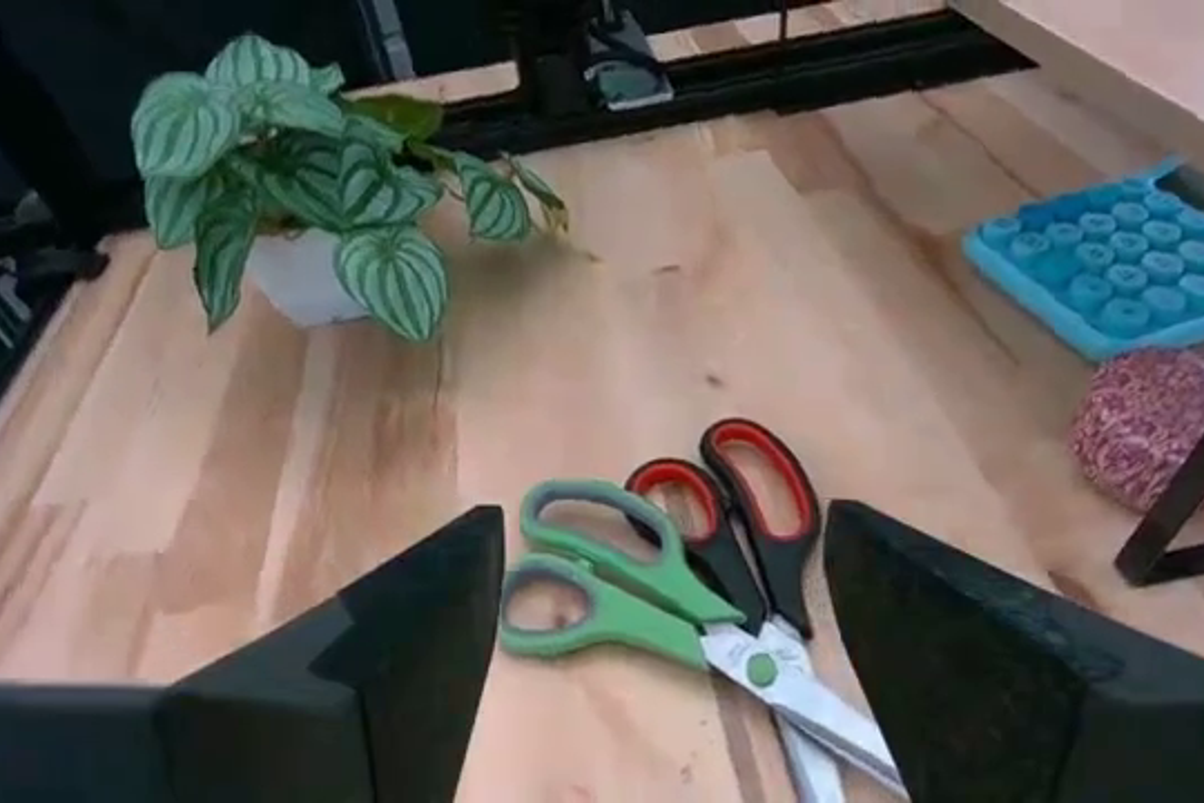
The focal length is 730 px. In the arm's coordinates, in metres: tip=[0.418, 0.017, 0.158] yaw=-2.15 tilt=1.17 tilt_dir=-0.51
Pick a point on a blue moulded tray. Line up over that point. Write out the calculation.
Blue moulded tray: pixel (1131, 250)
Spot straight below the gripper: below the image
Gap right in the image ≈ 0.229 m
Gap up in the image ≈ 0.234 m
Image right, in the arm's axes = (cos(yaw), sin(yaw)) = (cos(-2.15), sin(-2.15)) = (-0.547, -0.837)
Image up, in the arm's axes = (-sin(yaw), cos(yaw)) = (0.837, -0.547)
Move = gap right × image right + gap up × image up = 0.229 × (-0.547, -0.837) + 0.234 × (0.837, -0.547) = (0.071, -0.320) m
New position = tip + move = (0.418, 0.017) + (0.071, -0.320) = (0.489, -0.303) m
Length of the move = √(0.071² + (-0.320)²) = 0.328 m
Already lined up (within 0.02 m)? 0.328 ≥ 0.02, so no
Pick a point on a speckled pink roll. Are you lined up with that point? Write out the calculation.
Speckled pink roll: pixel (1153, 424)
Spot straight below the gripper: below the image
Gap right in the image ≈ 0.175 m
Gap up in the image ≈ 0.117 m
Image right, in the arm's axes = (cos(yaw), sin(yaw)) = (cos(-2.15), sin(-2.15)) = (-0.547, -0.837)
Image up, in the arm's axes = (-sin(yaw), cos(yaw)) = (0.837, -0.547)
Move = gap right × image right + gap up × image up = 0.175 × (-0.547, -0.837) + 0.117 × (0.837, -0.547) = (0.002, -0.210) m
New position = tip + move = (0.418, 0.017) + (0.002, -0.210) = (0.420, -0.193) m
Length of the move = √(0.002² + (-0.210)²) = 0.210 m
Lined up (within 0.02 m)? 0.210 ≥ 0.02, so no
